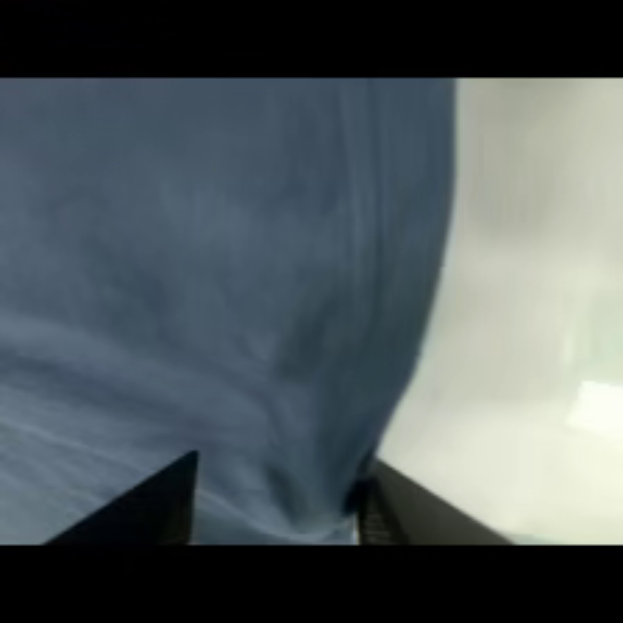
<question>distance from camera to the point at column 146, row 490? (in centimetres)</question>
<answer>About 16.0 centimetres.</answer>
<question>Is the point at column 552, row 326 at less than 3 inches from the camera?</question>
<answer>No.</answer>
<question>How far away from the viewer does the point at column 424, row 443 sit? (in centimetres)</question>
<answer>About 19.6 centimetres.</answer>
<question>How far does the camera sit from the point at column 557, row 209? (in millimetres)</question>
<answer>About 140 millimetres.</answer>
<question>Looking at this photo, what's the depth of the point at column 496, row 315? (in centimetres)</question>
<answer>About 16.1 centimetres.</answer>
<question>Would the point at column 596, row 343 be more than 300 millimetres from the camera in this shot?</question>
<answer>No.</answer>
